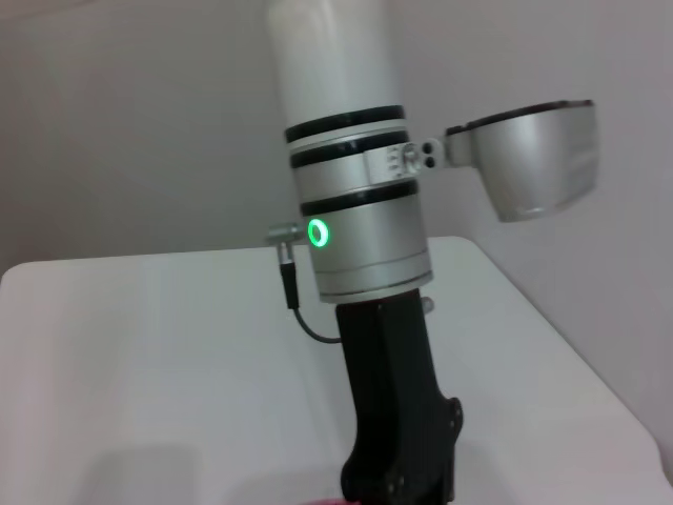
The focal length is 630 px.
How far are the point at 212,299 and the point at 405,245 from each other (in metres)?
0.421

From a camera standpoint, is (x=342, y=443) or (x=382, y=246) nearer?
(x=382, y=246)

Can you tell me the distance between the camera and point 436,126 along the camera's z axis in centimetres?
88.6

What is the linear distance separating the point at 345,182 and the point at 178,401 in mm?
326

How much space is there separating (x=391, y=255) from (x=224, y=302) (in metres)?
0.412

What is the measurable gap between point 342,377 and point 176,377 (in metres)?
0.152

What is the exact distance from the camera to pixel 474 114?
2.649ft

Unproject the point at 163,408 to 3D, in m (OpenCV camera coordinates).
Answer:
(-0.152, 0.131, 0.541)

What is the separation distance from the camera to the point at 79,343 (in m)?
0.612

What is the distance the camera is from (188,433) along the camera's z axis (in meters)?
0.519

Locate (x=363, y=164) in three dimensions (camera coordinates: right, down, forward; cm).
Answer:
(0.9, -4.3, 30.3)

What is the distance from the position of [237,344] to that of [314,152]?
36.3 cm

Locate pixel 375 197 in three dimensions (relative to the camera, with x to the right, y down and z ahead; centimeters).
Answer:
(1.5, -2.7, 30.5)

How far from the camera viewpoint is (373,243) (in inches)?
12.12

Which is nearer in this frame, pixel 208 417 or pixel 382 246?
pixel 382 246

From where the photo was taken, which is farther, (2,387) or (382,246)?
(2,387)

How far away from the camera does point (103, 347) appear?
610mm

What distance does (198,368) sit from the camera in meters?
0.593

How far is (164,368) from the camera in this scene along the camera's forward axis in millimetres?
588

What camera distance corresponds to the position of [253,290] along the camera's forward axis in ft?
2.337

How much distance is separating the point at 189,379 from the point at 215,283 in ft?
0.533
